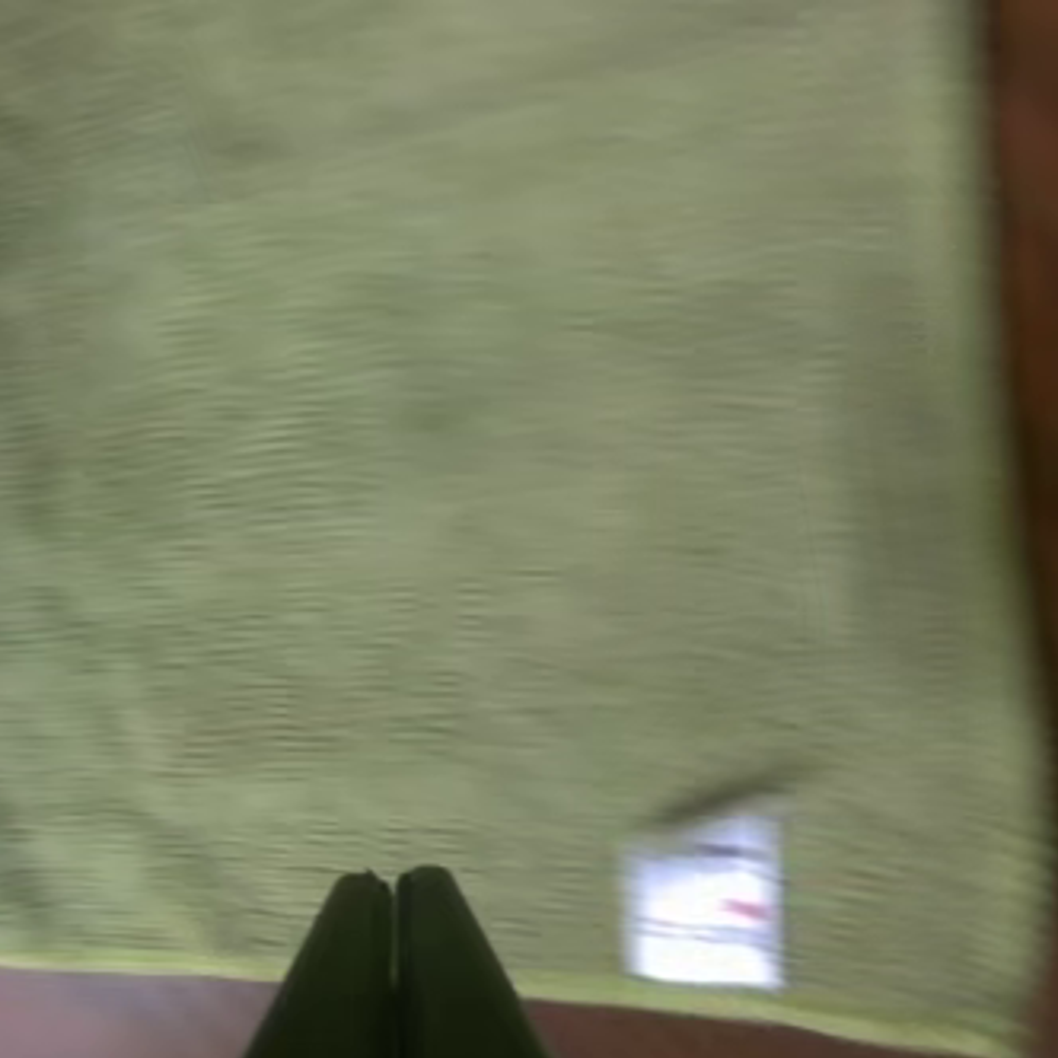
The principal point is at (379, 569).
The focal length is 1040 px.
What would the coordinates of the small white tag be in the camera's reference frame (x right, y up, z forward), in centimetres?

[5.4, -6.0, 17.2]

